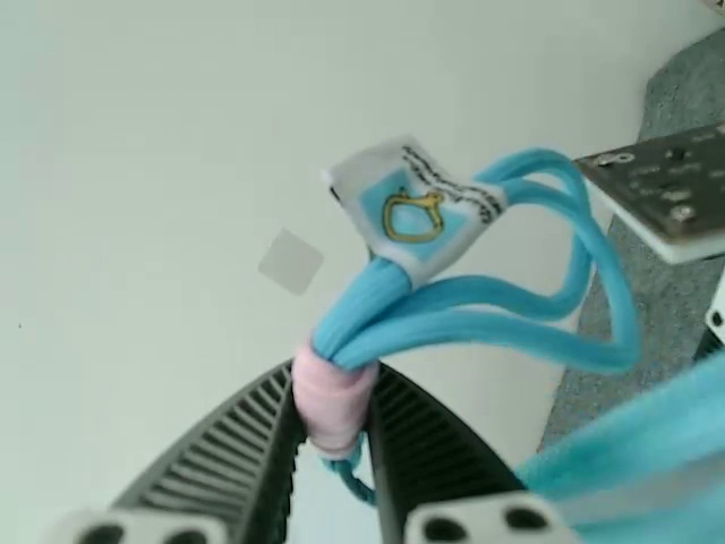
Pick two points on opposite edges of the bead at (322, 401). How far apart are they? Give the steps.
Actual size ≈ 1.7 cm
Opposite edges: (294, 394), (366, 414)
Apparent size = √((366 − 294)² + (414 − 394)²) = 75 px
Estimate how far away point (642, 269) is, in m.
0.564
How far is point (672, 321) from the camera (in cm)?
49.5
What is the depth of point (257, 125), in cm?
58.2
